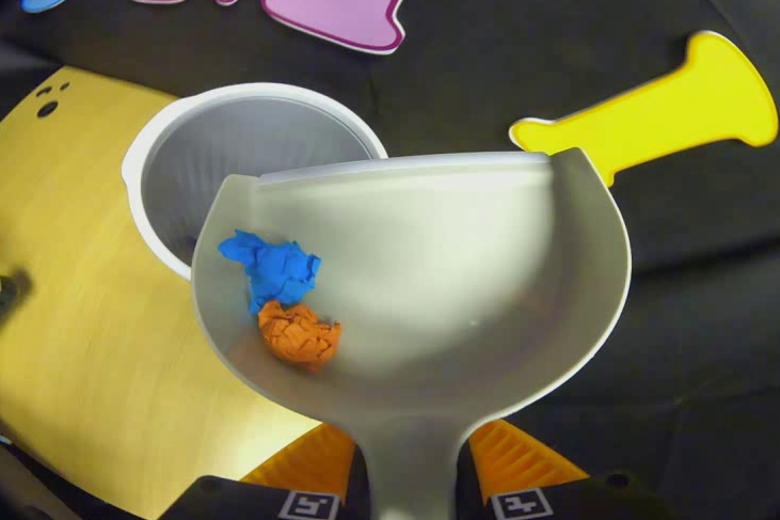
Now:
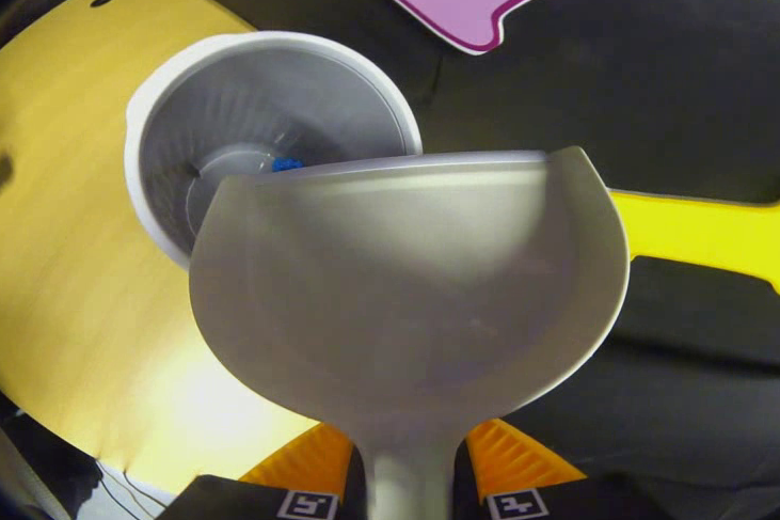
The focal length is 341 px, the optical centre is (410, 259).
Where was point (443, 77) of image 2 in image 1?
[376, 84]
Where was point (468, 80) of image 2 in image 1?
[397, 79]
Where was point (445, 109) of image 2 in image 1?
[389, 111]
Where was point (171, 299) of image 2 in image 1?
[210, 360]
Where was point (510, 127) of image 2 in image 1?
[448, 105]
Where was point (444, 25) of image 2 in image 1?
[355, 38]
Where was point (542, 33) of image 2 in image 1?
[430, 15]
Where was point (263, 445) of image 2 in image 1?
hidden
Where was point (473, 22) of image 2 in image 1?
[376, 27]
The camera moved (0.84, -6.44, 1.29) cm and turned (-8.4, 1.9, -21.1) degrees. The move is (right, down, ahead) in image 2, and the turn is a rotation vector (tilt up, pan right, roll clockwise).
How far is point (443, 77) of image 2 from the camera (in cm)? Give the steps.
In image 1: (376, 84)
Lens distortion: too large to triangulate
Depth by eye ~ 27.1 cm
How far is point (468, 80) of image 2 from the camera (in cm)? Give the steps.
In image 1: (397, 79)
Lens distortion: too large to triangulate
Depth by eye ~ 25.7 cm
